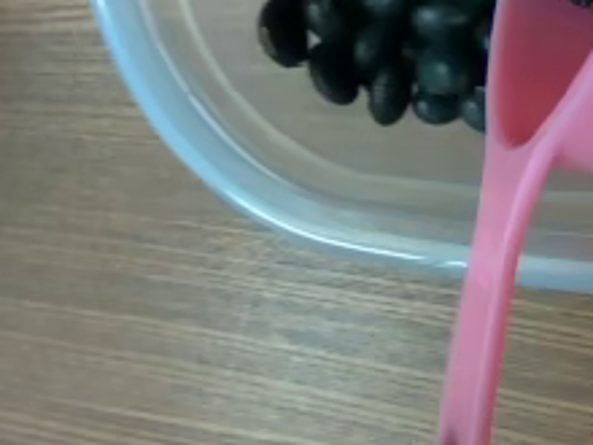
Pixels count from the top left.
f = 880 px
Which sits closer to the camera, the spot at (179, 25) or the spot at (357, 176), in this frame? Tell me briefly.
Closer: the spot at (179, 25)

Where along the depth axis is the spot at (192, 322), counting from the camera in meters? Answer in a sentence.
It's about 0.254 meters away.

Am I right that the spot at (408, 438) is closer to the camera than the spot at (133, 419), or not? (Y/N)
Y

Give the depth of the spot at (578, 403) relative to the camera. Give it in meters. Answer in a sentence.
The depth is 0.200 meters.

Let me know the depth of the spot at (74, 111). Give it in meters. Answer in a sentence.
I'd say 0.242 meters.

